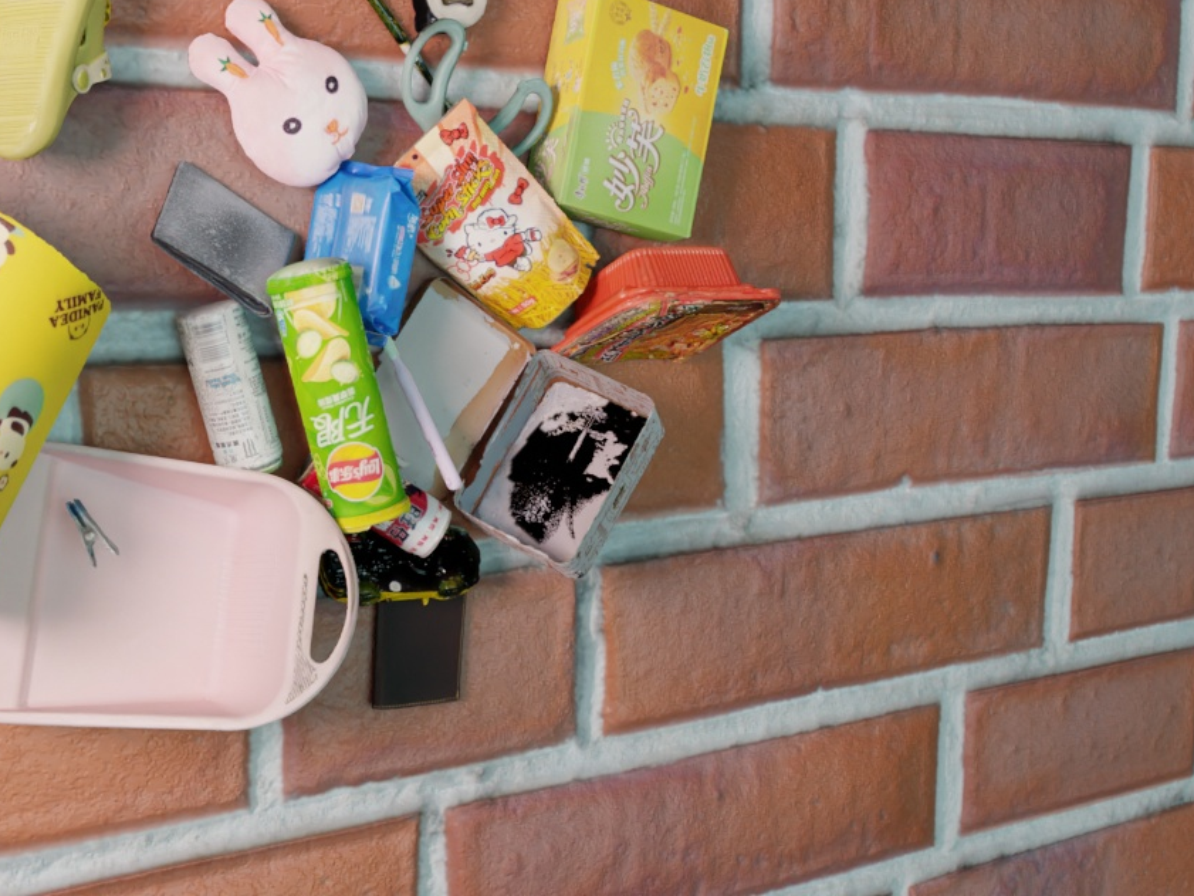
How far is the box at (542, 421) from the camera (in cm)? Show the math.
Edges: (400, 331), (643, 474)
True span ≈ 25.9 cm
Span in the image = √((643 − 400)² + (474 − 331)²) = 282 px
Focal length ≈ 1300 px
Depth = focal length × true span ÷ span in the image = 1300 × 25.9 ÷ 282 = 119.4 cm
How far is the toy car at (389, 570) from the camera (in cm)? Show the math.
Edges: (318, 572), (480, 562)
True span ≈ 14.7 cm
Span in the image = √((480 − 318)² + (572 − 562)²) = 162 px
Depth = focal length × true span ÷ span in the image = 1300 × 14.7 ÷ 162 = 118.0 cm
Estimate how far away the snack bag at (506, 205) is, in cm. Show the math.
Edges: (416, 141), (561, 314)
True span ≈ 20.3 cm
Span in the image = √((561 − 416)² + (314 − 141)²) = 226 px
Depth = focal length × true span ÷ span in the image = 1300 × 20.3 ÷ 226 = 116.8 cm
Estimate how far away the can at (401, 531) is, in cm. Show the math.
Edges: (311, 464), (439, 544)
True span ≈ 13.2 cm
Span in the image = √((439 − 311)² + (544 − 464)²) = 151 px
Depth = focal length × true span ÷ span in the image = 1300 × 13.2 ÷ 151 = 113.6 cm
